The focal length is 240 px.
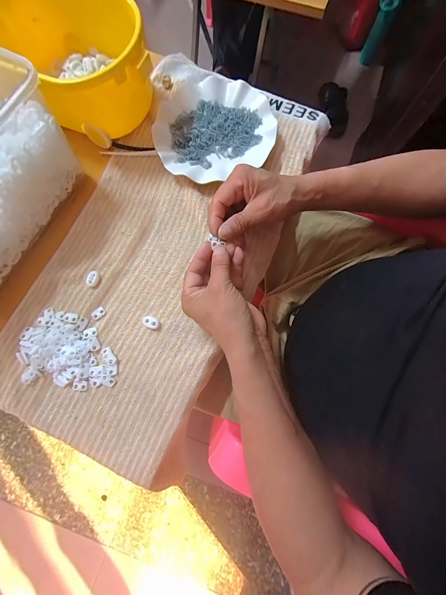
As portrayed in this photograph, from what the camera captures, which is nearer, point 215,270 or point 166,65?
point 215,270

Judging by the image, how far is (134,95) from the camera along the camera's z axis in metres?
0.336

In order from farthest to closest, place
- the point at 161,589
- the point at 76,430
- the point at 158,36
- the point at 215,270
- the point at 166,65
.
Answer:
the point at 158,36 → the point at 161,589 → the point at 166,65 → the point at 76,430 → the point at 215,270

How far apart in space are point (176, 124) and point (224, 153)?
0.090 m

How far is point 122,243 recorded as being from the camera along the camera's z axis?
0.355m

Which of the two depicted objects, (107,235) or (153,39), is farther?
(153,39)

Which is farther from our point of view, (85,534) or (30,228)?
(85,534)

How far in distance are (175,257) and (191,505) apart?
784mm

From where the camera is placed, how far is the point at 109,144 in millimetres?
382

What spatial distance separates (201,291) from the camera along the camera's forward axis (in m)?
0.280

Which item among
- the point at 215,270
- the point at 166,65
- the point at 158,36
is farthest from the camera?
the point at 158,36

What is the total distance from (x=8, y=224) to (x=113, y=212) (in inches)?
4.94

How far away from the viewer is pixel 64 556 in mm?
724

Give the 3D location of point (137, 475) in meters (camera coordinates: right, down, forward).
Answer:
(-0.103, 0.215, 0.292)

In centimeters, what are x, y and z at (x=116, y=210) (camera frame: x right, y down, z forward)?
(-16.1, -13.1, 36.3)

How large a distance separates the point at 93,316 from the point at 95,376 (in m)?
0.080

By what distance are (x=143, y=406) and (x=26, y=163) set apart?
32.3cm

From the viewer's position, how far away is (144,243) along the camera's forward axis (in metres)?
0.353

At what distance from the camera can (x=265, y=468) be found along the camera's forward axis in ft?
0.803

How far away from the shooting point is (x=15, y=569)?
29.32 inches

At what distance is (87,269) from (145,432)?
0.234 meters

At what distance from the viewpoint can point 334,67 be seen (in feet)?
3.589

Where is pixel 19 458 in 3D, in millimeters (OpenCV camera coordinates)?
(-661, 521, 781)
